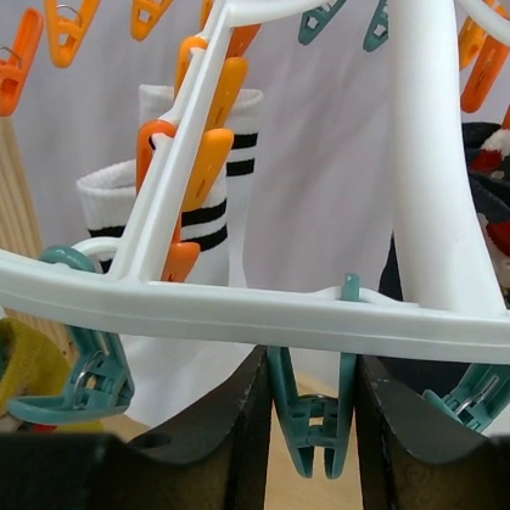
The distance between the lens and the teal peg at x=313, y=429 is 13.2cm.
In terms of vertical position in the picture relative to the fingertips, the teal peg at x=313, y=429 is further down.
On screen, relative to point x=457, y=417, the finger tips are higher.
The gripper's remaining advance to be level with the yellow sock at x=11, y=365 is 0.8cm.
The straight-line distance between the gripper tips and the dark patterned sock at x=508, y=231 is 14.7cm.
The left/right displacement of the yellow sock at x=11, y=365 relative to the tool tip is 10.9cm left.
